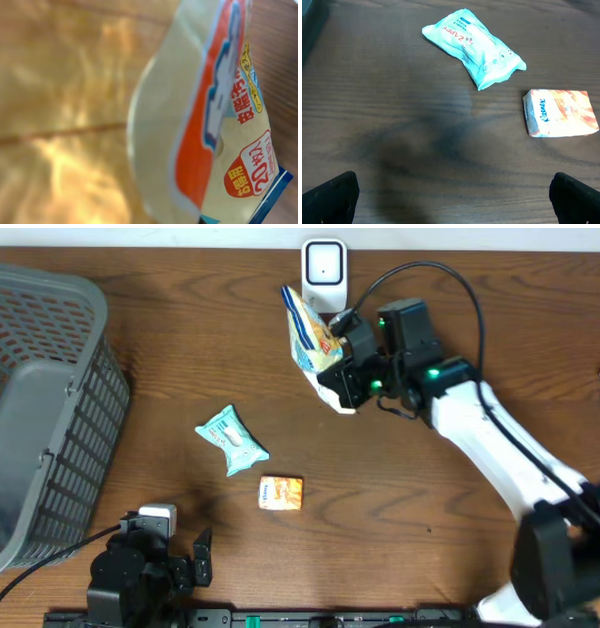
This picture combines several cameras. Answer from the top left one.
The distance from the camera to point (283, 11) is 0.234 m.
Along the camera's viewing axis, point (263, 88) is 0.222 m out.
Along the camera's viewing axis, point (267, 14) is 0.240 m out.
